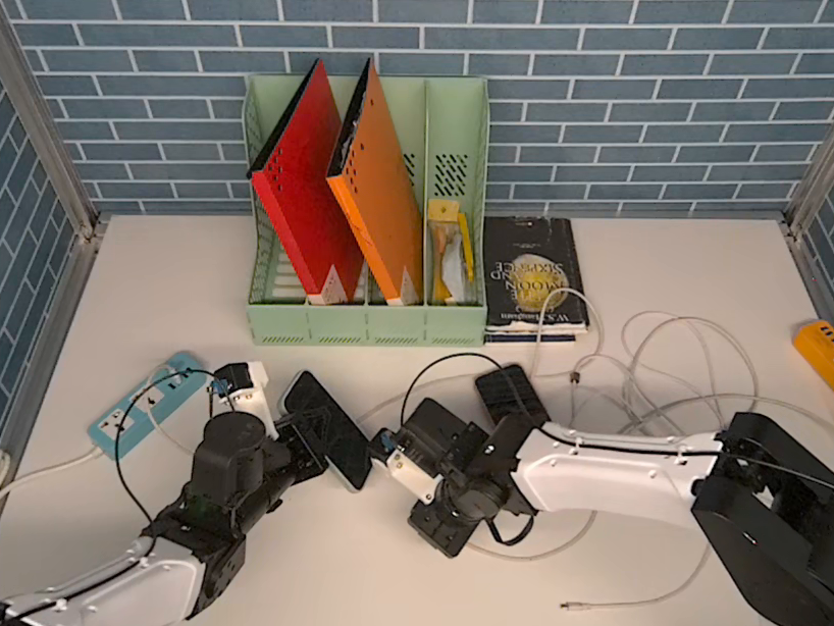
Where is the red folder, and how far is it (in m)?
(290, 172), 0.885 m
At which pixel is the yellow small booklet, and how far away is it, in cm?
(453, 243), 115.0 cm
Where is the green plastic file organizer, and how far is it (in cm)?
(439, 126), 109.0 cm
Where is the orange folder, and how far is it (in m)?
(367, 175), 0.892 m
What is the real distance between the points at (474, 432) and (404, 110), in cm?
52.2
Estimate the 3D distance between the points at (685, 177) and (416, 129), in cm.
45.7
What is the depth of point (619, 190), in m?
1.238
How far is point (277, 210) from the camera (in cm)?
89.6
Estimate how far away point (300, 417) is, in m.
0.793
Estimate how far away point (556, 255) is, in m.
1.156
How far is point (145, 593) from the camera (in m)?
0.555
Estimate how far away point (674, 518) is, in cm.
53.7
